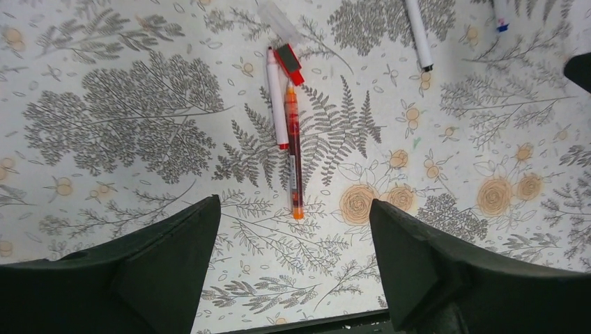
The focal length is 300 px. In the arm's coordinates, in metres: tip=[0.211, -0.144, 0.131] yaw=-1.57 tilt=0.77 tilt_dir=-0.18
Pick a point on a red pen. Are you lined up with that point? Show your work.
Red pen: at (296, 189)
Going straight down, the gripper lands at: (270, 175)
Gap right in the image ≈ 0.021 m
Gap up in the image ≈ -0.011 m
Image right, in the arm's axes = (cos(yaw), sin(yaw)) = (cos(-1.57), sin(-1.57)) = (0.001, -1.000)
Image up, in the arm's axes = (-sin(yaw), cos(yaw)) = (1.000, 0.001)
Move = gap right * image right + gap up * image up = 0.021 * (0.001, -1.000) + (-0.011) * (1.000, 0.001) = (-0.011, -0.021) m
Goal = tip + move = (0.211, -0.144) + (-0.011, -0.021) = (0.200, -0.165) m
Distance to move = sqrt((-0.011)^2 + (-0.021)^2) = 0.024 m
Lined up (within 0.02 m)? 0.024 >= 0.02, so no
